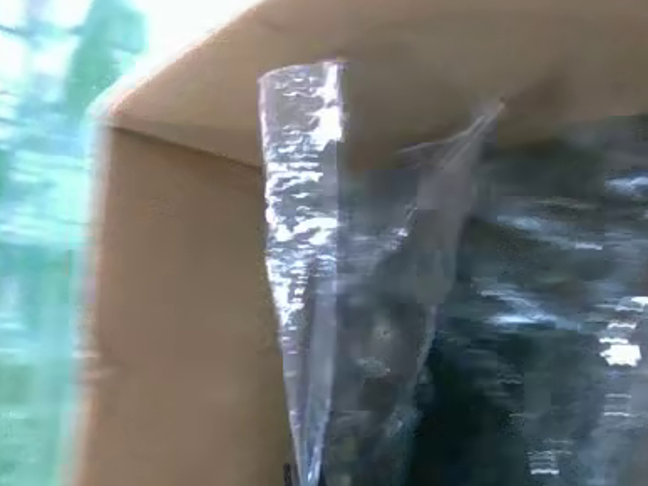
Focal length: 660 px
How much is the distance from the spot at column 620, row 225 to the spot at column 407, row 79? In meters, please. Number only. 0.100
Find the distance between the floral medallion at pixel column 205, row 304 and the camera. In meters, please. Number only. Not in frame
